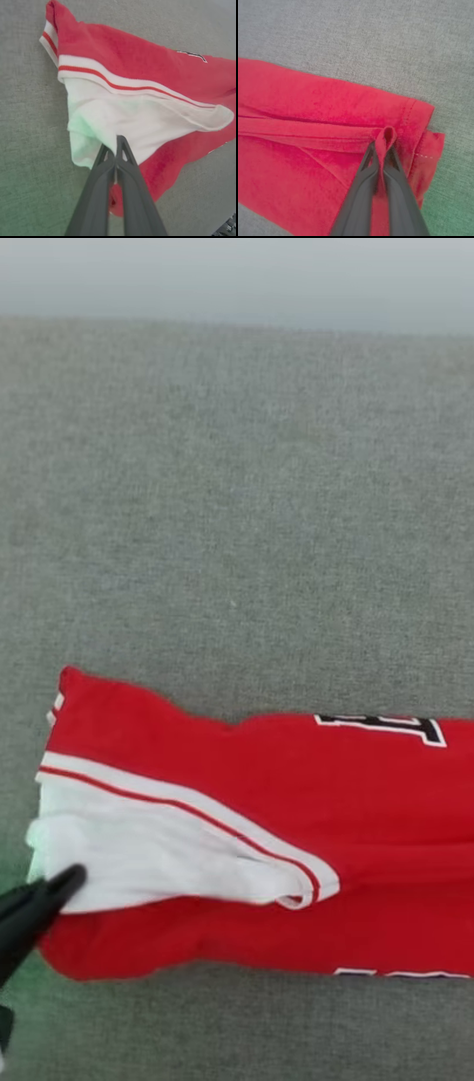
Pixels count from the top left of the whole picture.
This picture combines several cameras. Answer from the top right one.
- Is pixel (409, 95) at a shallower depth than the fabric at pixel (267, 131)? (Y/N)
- Y
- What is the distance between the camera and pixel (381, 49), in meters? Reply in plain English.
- In camera coordinates, pixel (381, 49) has a depth of 0.138 m.
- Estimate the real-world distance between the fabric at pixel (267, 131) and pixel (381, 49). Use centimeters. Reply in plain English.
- The 3D distance between the fabric at pixel (267, 131) and pixel (381, 49) comes to 12.0 cm.
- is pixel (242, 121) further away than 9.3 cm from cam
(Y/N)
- Y
